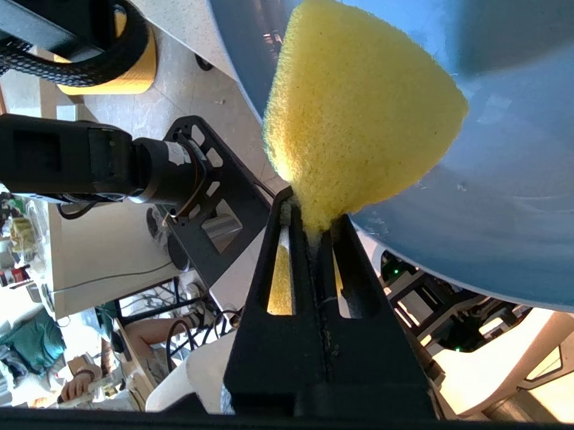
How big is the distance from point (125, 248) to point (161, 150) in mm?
1295

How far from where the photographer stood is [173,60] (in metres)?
1.949

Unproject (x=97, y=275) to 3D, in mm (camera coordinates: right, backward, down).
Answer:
(-749, -1471, 238)

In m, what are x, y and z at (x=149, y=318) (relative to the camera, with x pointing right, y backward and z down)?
(-0.719, -1.965, 0.541)

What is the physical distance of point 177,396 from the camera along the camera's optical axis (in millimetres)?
227

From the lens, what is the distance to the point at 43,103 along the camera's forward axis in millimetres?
989

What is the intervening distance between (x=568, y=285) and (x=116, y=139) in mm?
406

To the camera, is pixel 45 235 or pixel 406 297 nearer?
pixel 406 297

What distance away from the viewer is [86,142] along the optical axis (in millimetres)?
383

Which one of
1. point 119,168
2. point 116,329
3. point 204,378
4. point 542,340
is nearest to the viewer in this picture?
point 204,378

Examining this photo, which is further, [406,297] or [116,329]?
[116,329]

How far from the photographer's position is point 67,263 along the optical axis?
55.20 inches

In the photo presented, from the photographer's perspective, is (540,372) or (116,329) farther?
(116,329)

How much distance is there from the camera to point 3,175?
33.1cm

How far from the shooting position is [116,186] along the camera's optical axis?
414 mm

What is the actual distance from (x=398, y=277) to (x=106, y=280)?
113.8cm

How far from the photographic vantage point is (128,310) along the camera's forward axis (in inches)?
77.28

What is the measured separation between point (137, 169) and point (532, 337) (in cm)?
88.6

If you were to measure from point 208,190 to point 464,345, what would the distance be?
0.819 metres

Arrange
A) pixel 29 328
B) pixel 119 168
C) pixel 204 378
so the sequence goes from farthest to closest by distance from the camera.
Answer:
1. pixel 29 328
2. pixel 119 168
3. pixel 204 378

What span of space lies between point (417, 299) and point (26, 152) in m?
0.878

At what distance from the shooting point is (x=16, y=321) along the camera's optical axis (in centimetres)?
332.4

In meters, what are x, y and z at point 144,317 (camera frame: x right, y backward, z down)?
(-0.736, -1.934, 0.530)
